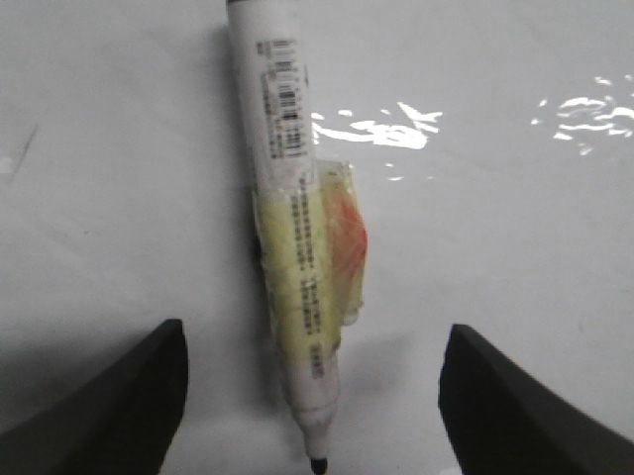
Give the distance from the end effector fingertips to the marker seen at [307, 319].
0.4 in.
